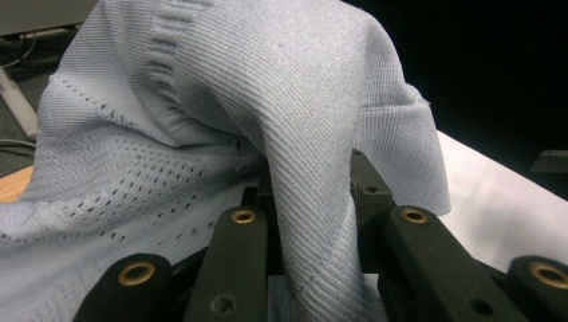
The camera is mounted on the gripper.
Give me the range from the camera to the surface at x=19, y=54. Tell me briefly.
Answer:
Maybe 1.475 m.
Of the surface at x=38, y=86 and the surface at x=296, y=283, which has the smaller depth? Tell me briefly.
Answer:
Looks like the surface at x=296, y=283.
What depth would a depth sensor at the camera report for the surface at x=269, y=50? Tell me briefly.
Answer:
Estimated at 0.074 m.
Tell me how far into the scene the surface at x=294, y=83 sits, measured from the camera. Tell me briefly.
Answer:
Roughly 0.073 m from the viewpoint.
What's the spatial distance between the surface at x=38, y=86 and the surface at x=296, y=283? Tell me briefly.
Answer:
The distance is about 1.811 m.
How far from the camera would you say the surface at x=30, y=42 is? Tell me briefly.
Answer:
Looks like 1.560 m.
